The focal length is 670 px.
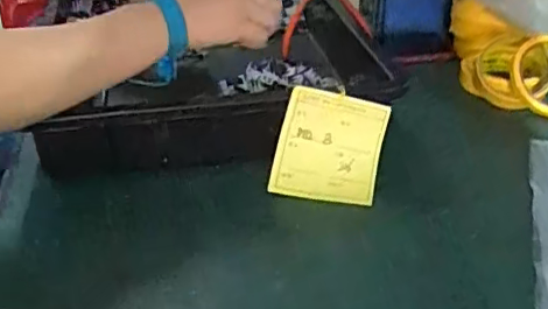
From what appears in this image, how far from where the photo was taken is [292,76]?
692 mm

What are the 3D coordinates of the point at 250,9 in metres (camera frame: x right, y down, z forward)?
(-0.025, -0.150, 0.701)

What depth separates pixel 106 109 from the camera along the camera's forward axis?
596mm

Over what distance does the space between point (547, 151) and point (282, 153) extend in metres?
0.27

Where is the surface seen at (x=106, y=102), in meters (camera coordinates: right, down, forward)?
(-0.157, -0.049, 0.628)

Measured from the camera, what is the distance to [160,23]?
598mm

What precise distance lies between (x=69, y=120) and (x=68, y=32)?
7.8cm

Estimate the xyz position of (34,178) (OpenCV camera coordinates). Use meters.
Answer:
(-0.231, 0.024, 0.640)

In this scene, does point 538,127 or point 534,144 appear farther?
point 538,127

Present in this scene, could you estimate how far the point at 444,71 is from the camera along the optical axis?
36.15 inches

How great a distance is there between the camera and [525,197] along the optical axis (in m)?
0.60

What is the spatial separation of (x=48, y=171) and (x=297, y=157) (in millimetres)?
239

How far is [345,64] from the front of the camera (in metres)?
0.89

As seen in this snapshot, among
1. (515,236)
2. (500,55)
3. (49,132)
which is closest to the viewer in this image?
(515,236)

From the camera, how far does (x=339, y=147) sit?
0.64m

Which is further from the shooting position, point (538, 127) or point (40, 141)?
point (538, 127)

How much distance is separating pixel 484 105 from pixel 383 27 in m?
0.25

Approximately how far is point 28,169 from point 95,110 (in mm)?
96

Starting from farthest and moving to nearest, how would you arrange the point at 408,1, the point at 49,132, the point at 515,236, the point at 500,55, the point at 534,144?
the point at 408,1 > the point at 500,55 > the point at 534,144 > the point at 49,132 > the point at 515,236

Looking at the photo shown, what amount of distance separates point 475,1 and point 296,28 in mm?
250

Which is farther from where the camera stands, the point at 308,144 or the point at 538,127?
the point at 538,127

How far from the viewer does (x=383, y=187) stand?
0.63 meters

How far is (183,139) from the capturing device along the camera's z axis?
0.63 meters
